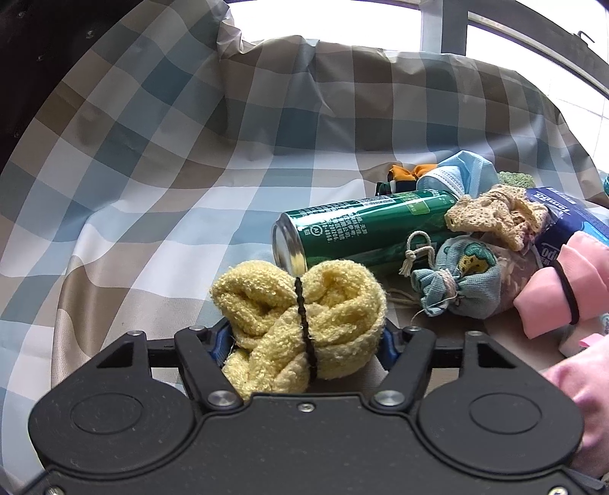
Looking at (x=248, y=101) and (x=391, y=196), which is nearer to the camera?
(x=391, y=196)

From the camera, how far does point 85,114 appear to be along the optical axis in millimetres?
263

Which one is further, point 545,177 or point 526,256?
point 545,177

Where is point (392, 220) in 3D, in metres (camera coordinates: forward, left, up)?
(0.175, -0.054, 0.018)

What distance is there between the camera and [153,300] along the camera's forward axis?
17.6 cm

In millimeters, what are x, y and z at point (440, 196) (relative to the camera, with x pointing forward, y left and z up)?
(198, -101, 40)

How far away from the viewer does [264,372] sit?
0.307 feet

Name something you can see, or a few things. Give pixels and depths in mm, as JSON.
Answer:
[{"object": "blue face mask", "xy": [456, 178], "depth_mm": 215}, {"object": "green can", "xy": [365, 232], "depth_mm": 168}, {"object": "checked cloth", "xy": [160, 182], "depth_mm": 345}, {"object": "small blue drawstring sachet", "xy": [456, 281], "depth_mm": 155}]

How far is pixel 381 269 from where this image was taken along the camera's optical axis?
0.580ft

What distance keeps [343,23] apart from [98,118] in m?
0.59

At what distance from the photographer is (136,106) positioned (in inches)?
12.46

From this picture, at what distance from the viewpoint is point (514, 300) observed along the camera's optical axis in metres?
0.15

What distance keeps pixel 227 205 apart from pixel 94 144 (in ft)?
0.73

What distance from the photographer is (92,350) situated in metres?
0.14

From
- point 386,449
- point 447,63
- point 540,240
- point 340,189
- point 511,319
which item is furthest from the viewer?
point 447,63

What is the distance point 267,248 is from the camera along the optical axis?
226mm

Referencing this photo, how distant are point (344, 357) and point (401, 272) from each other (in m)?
0.09

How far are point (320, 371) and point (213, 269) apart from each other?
0.13m
